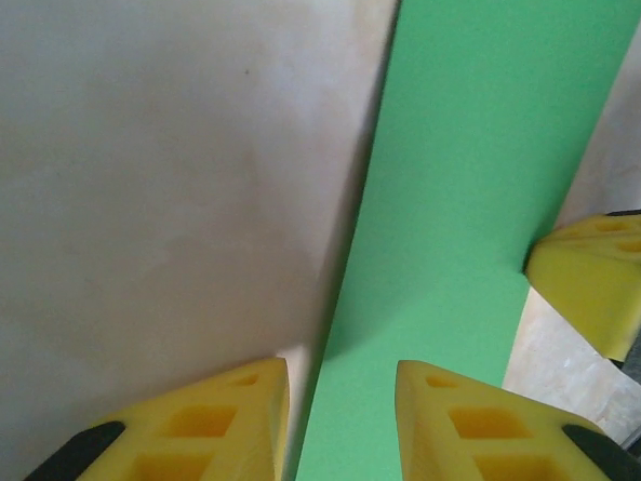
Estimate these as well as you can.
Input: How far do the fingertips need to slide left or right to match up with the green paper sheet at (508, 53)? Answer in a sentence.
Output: Compared with the fingertips, the green paper sheet at (508, 53) sits off to the side by 4.2cm right.
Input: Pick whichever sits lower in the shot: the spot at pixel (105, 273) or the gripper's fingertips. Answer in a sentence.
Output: The gripper's fingertips are lower in the shot.
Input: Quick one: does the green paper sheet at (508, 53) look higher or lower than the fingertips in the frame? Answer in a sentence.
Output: In the frame, the green paper sheet at (508, 53) appears higher than the fingertips.
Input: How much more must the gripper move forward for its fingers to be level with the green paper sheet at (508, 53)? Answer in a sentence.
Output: Moving straight along its axis, the tool tip reaches the level of the green paper sheet at (508, 53) after 4.7cm.
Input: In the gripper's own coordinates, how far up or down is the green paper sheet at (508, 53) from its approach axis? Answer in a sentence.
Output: The TCP, moving up or down in the gripper frame to center on the green paper sheet at (508, 53), needs to go 6.4cm up.
